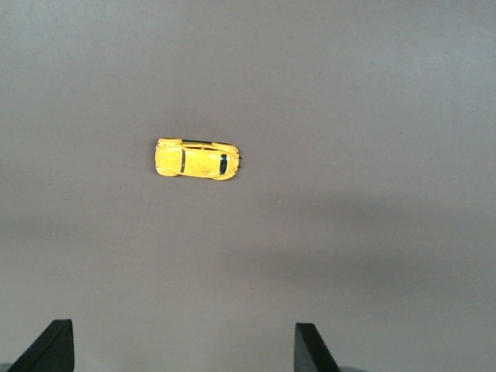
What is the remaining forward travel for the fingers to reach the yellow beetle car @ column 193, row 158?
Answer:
Something like 30.4 cm.
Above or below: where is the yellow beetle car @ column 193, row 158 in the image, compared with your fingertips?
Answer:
In the image, the yellow beetle car @ column 193, row 158 is above the fingertips.
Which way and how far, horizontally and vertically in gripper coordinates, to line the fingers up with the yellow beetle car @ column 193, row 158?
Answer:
Go 0.9 cm to the left and 6.8 cm up.
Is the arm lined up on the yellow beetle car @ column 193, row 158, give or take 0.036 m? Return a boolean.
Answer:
false
